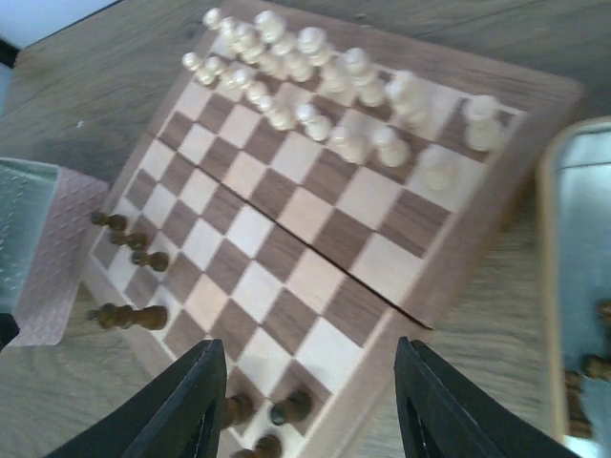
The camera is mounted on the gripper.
Input: Tell me how wide the dark pawn near [293, 409] is.
A. 1.1 inches
B. 0.5 inches
Output: B
Input: How far back from the lens is the dark pawn near [293, 409]?
A. 7.5 inches
B. 3.5 inches
Output: A
